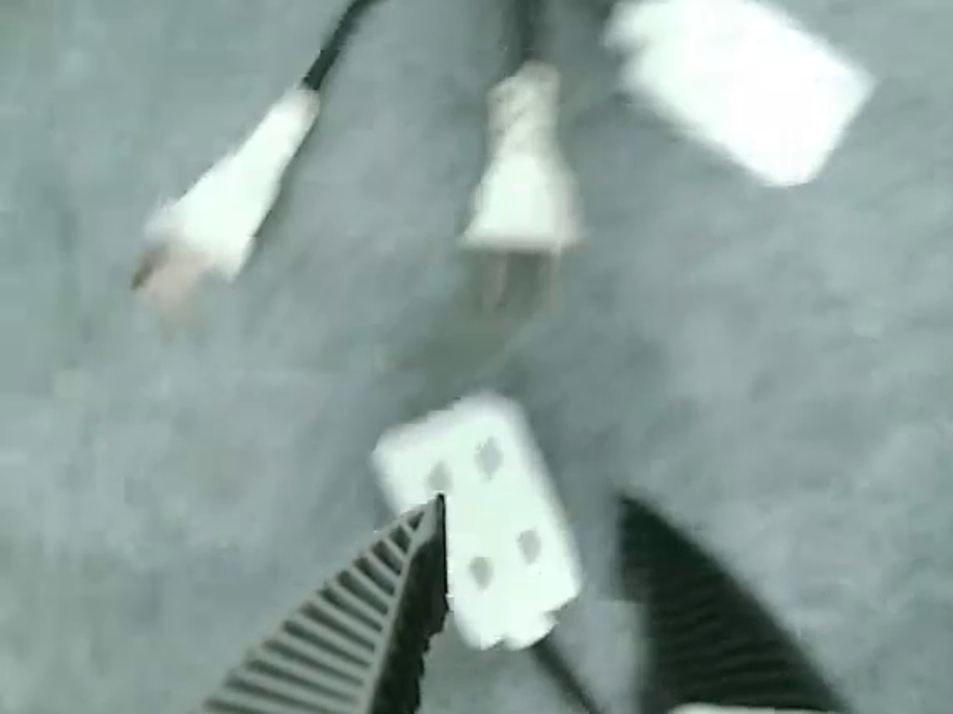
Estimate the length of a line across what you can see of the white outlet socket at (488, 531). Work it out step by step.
Actual size ≈ 5.5 cm
Edge pixels: (434, 410), (536, 640)
Apparent size = √((536 - 434)² + (640 - 410)²) = 252 px
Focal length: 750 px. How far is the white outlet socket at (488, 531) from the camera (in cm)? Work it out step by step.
Depth = focal length × actual size / apparent size = 750 × 5.5 / 252 = 16.4 cm
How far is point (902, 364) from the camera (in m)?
0.205
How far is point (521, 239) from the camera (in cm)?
17.8
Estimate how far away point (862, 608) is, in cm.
19.9
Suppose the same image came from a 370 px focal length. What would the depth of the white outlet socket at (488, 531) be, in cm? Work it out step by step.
Depth = focal length × actual size / apparent size = 370 × 5.5 / 252 = 8.1 cm
